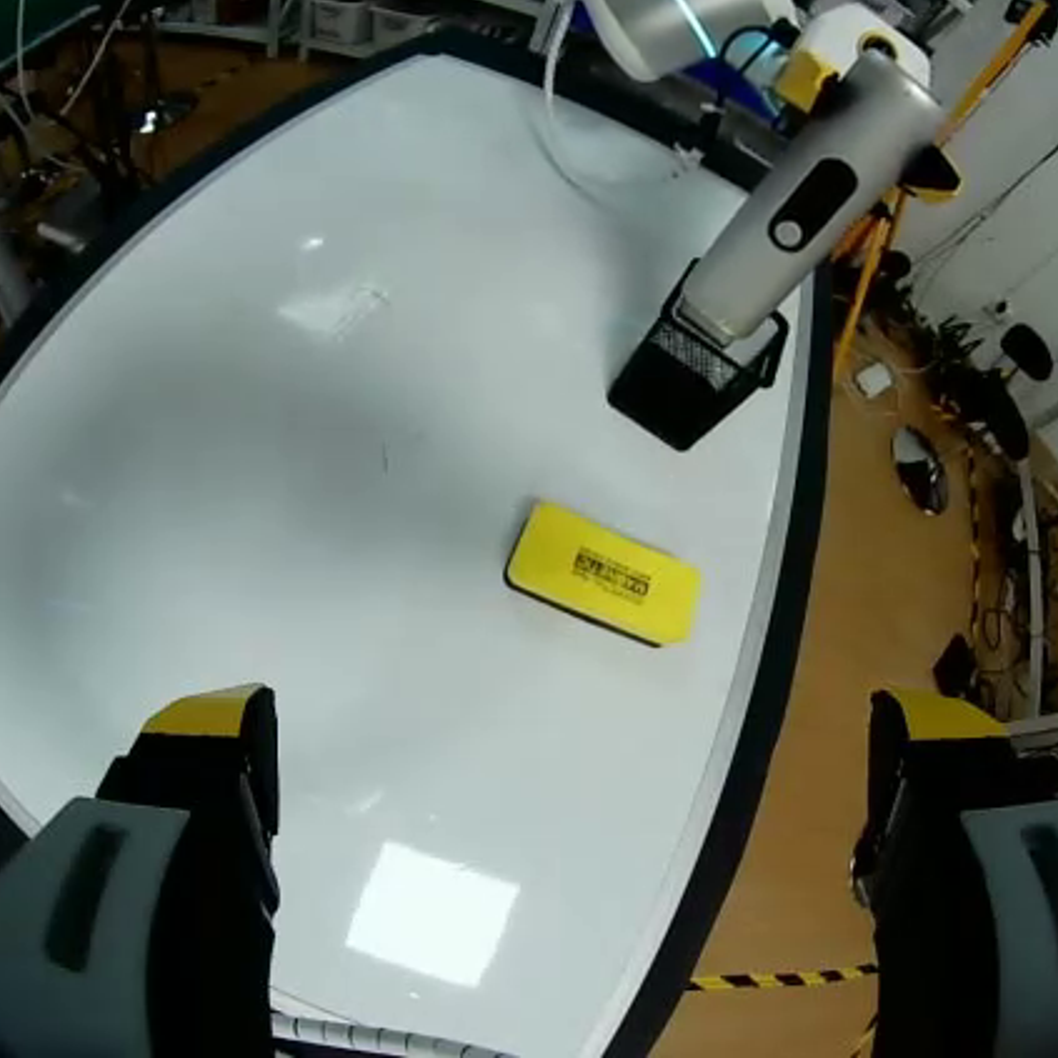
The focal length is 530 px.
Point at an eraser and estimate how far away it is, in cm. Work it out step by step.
Location: (604, 574)
Edge pixels: (518, 539), (694, 617)
Size in the image = sqrt((694 - 518)**2 + (617 - 539)**2) = 193 px
True size ~ 11.1 cm
Distance from the camera = focal length * true size / size in the image = 530 * 11.1 / 193 = 30.5 cm
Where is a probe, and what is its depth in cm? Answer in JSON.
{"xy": [824, 186], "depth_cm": 19.0}
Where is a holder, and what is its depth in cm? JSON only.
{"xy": [699, 371], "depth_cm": 32.3}
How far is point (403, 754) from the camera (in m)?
0.237
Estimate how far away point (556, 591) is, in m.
0.281
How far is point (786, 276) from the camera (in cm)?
23.8
